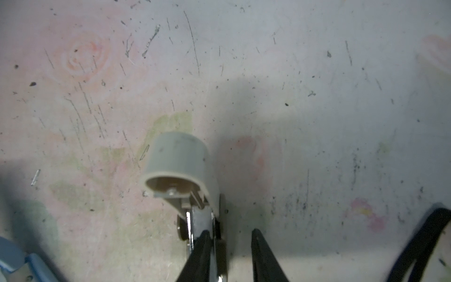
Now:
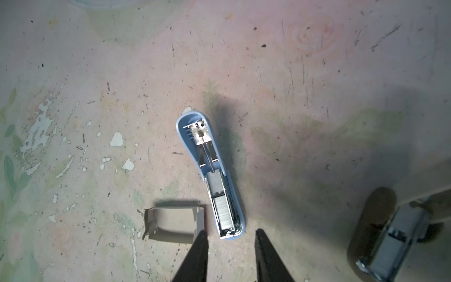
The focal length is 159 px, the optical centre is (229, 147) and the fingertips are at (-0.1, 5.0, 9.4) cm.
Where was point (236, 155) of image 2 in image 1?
[42, 227]
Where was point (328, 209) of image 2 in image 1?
[159, 238]
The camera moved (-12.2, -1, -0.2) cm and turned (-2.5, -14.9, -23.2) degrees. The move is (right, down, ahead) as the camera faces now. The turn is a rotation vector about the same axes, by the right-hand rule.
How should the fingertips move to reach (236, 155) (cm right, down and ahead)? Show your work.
Match in image 1: (42, 227)
Lens distortion: small
With the camera's turn undone = (42, 227) rotated by (2.5, 14.9, 23.2) degrees = (109, 148)
Parallax in x = 109 - 236 = -127 px
Pixels from centre = 109 - 229 = -120 px
Depth = (focal length * move right - pixels from centre * move ahead) / parallax = (159 * (-12.2) - (-120) * (-0.2)) / (-127) = (-1939.8 - 24) / (-127) = -1963.8 / (-127) = 15.5 cm
Right of the camera = (x - centre x) * depth / focal length = (236 - 229) * 15.5 / 159 = 0.7 cm
Down from the camera = (y - centre y) * depth / focal length = (155 - 147) * 15.5 / 159 = 0.8 cm
Offset = (right, down, depth) - fingertips = (0.7, 0.8, 15.5) - (-0.1, 5.0, 9.4) = (0.8, -4.2, 6.1) cm
Between the fingers? no
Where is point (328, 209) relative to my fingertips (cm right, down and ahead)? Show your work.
Match in image 1: (159, 238)
Lens distortion: small
With the camera's turn undone = (159, 238) rotated by (2.5, 14.9, 23.2) degrees = (179, 198)
Parallax in x = 179 - 328 = -149 px
Pixels from centre = 179 - 229 = -50 px
Depth = (focal length * move right - pixels from centre * move ahead) / parallax = (159 * (-12.2) - (-50) * (-0.2)) / (-149) = (-1939.8 - 10) / (-149) = -1949.8 / (-149) = 13.1 cm
Right of the camera: about 8.1 cm
Down from the camera: about 4.7 cm
Offset = (right, down, depth) - fingertips = (8.1, 4.7, 13.1) - (-0.1, 5.0, 9.4) = (8.2, -0.3, 3.7) cm
Between the fingers? no
